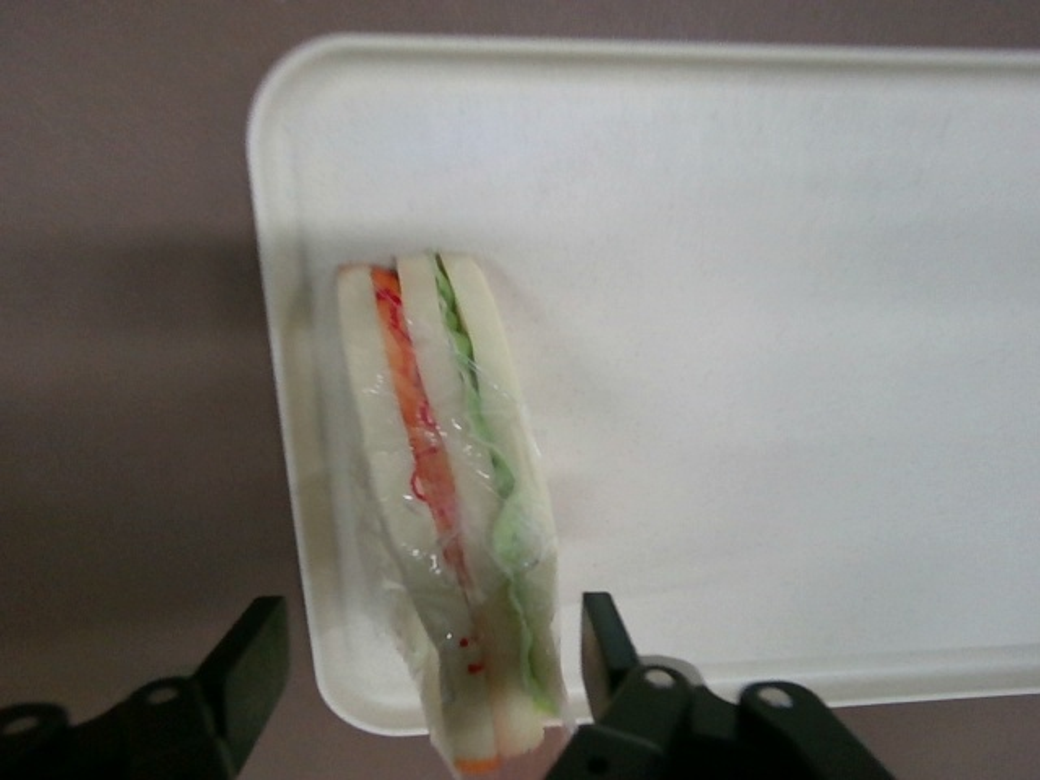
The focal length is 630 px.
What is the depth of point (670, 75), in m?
0.21
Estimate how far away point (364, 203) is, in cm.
21.3
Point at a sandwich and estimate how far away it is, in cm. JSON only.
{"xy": [447, 519], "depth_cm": 16.0}
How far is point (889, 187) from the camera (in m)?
0.23
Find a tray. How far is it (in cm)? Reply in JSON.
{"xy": [782, 293], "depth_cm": 23.7}
